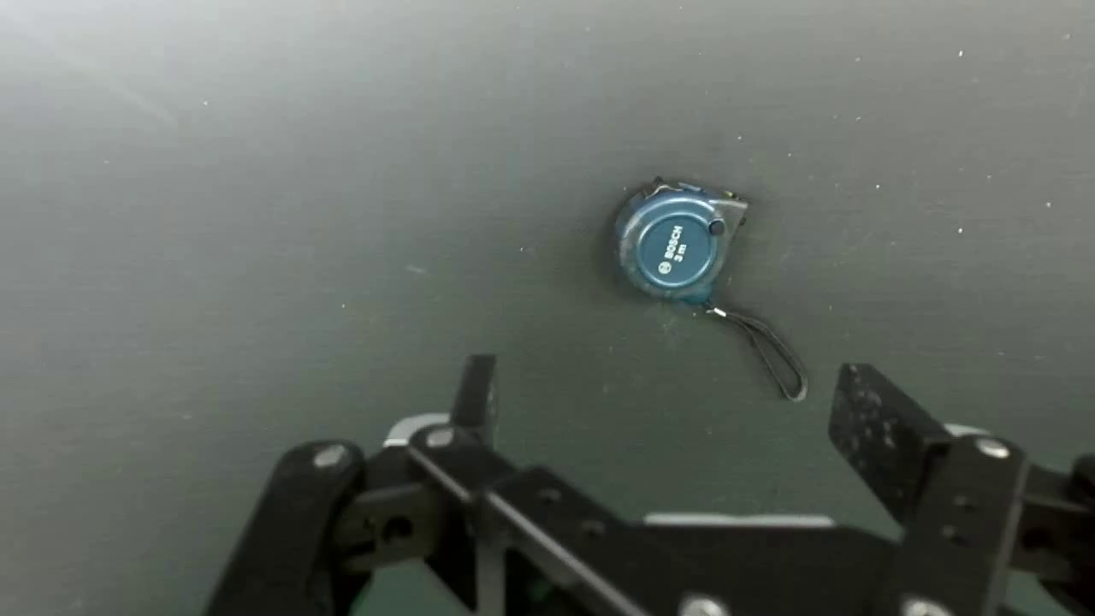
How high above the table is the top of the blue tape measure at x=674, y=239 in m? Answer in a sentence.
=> The top of the blue tape measure at x=674, y=239 is 0.035 meters above the table.
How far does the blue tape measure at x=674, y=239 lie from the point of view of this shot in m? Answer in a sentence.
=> The depth at the blue tape measure at x=674, y=239 is 0.327 meters.
